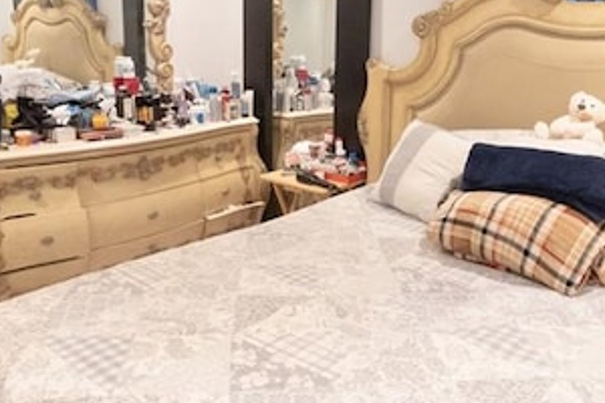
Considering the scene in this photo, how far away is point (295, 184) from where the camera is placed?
308 cm

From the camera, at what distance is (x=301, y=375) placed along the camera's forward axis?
1205 millimetres

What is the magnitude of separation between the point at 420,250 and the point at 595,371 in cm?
76

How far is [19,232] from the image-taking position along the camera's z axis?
2555 mm

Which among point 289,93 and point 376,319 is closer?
point 376,319

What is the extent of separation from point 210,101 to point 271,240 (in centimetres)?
167

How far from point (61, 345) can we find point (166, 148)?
185cm

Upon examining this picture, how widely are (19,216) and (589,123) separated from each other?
2.32 meters

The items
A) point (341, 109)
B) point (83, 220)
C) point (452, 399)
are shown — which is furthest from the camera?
point (341, 109)

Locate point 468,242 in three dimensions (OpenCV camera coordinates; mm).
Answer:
(511, 123, 1803)

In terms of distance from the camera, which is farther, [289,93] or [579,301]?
[289,93]

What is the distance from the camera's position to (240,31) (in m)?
3.71

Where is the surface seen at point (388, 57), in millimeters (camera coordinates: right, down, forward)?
(452, -760, 3047)

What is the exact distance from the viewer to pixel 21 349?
1288mm

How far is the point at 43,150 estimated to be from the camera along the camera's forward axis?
8.62 ft

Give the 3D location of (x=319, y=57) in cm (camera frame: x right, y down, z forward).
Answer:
(10, -83, 333)

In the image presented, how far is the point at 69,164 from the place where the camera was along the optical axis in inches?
105

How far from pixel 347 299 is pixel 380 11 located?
1945 mm

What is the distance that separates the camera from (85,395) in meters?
1.13

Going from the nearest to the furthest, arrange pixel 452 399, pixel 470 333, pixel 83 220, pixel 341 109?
pixel 452 399 → pixel 470 333 → pixel 83 220 → pixel 341 109

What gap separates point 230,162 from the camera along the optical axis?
3.42m

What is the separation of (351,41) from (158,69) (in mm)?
1195

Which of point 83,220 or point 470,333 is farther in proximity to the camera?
point 83,220
